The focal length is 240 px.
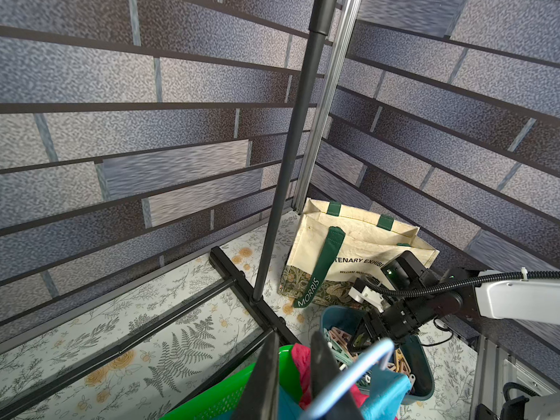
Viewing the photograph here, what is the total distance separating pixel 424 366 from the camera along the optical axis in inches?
19.84

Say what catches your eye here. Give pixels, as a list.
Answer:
- hanger (362, 366)

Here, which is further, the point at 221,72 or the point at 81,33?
the point at 221,72

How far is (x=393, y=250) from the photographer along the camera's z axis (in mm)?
527

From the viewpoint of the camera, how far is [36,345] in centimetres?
45.7

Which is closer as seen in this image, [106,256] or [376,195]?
[106,256]

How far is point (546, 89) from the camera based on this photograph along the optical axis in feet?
1.49

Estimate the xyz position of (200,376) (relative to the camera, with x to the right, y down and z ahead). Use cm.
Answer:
(-15.3, 30.0, 46.5)

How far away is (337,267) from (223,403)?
333 millimetres

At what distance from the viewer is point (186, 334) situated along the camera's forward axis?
1.712 ft

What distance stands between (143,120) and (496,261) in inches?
34.78

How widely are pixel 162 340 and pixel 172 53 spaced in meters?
0.53

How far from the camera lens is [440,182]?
634 mm

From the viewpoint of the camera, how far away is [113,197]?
0.49m

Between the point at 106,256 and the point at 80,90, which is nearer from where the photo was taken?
the point at 80,90

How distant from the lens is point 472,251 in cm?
62.5

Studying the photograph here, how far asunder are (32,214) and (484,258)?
985 millimetres

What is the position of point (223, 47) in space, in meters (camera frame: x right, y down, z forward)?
(-0.116, -0.318, 0.498)
